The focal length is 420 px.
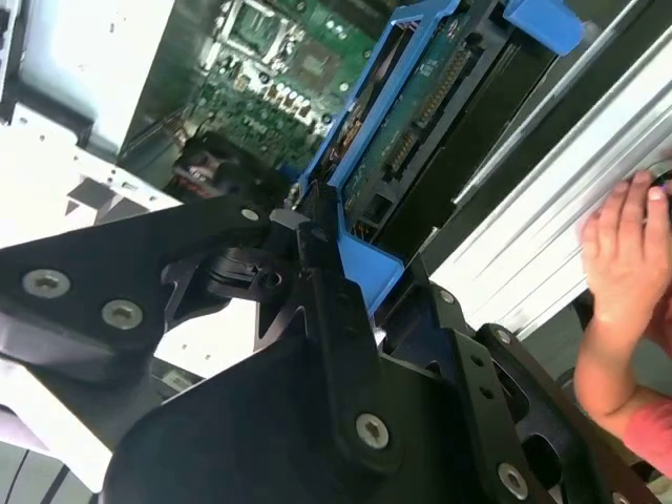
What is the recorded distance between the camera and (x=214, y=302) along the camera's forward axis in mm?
103

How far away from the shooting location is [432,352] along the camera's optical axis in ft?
0.345

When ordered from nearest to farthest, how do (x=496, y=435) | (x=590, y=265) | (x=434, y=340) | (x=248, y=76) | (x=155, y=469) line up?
(x=155, y=469) < (x=496, y=435) < (x=434, y=340) < (x=248, y=76) < (x=590, y=265)

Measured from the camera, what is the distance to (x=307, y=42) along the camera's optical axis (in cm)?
39.5

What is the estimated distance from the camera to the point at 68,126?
0.297m

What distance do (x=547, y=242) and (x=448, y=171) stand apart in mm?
464

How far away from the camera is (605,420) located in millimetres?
655

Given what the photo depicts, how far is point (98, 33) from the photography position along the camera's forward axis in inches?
10.67

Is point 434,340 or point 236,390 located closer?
point 236,390

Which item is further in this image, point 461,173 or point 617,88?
point 617,88

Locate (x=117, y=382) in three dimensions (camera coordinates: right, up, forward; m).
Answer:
(-0.034, -0.021, 0.064)

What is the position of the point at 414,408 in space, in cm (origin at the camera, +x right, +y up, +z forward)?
(1.5, -3.0, 7.8)

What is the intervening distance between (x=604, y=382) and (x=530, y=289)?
208 mm

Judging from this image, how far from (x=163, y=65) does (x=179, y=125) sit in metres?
0.115

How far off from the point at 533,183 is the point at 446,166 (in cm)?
41.4

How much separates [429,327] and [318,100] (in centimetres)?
35.9

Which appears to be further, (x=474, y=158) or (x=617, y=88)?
(x=617, y=88)

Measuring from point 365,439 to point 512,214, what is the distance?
1.628ft

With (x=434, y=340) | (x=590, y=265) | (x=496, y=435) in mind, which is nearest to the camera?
(x=496, y=435)

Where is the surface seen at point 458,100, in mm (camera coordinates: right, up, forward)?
(34, 41, 115)

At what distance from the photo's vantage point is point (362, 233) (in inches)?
5.25

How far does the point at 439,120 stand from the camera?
118 mm

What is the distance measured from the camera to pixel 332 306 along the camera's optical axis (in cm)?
8.5
